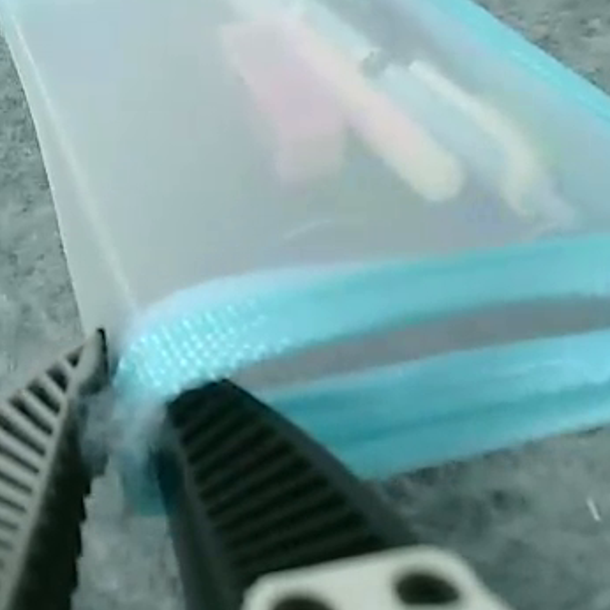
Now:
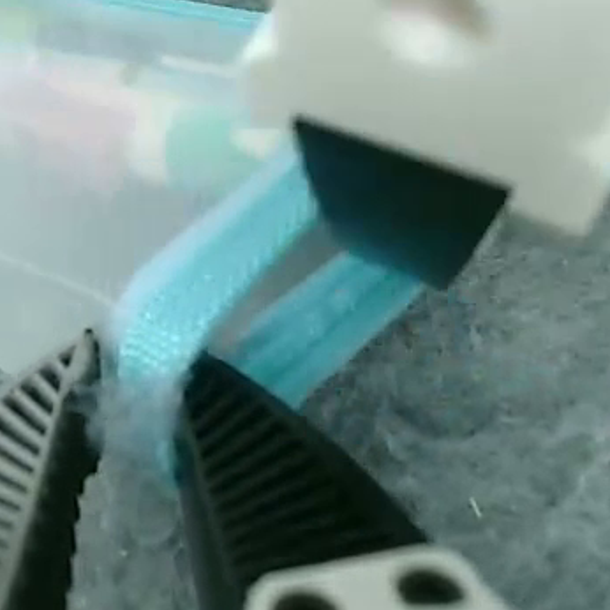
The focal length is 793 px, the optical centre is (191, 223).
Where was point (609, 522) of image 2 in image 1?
out of view
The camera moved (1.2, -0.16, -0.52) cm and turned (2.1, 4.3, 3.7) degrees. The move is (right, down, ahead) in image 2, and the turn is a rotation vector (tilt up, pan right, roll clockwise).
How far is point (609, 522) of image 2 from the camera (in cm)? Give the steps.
In image 1: out of view, so can't triangulate
Estimated depth ≈ 16.3 cm
